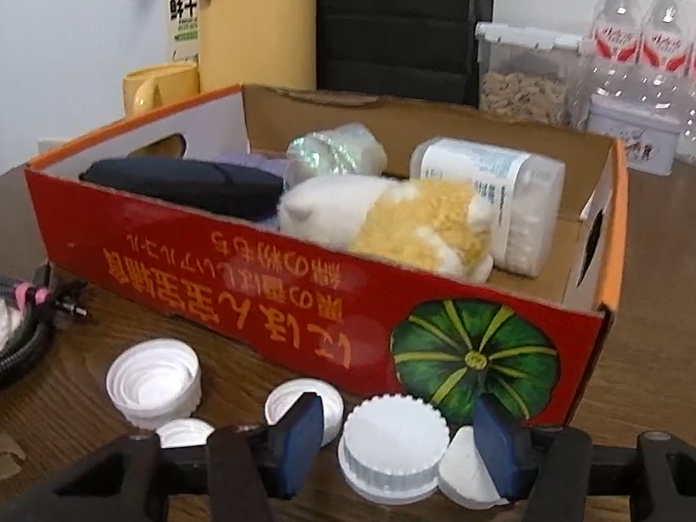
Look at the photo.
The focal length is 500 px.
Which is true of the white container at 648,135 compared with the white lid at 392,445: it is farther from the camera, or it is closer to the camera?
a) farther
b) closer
a
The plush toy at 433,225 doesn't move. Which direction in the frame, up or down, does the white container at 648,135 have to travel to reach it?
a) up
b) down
b
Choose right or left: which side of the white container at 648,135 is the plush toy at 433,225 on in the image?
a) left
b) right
a
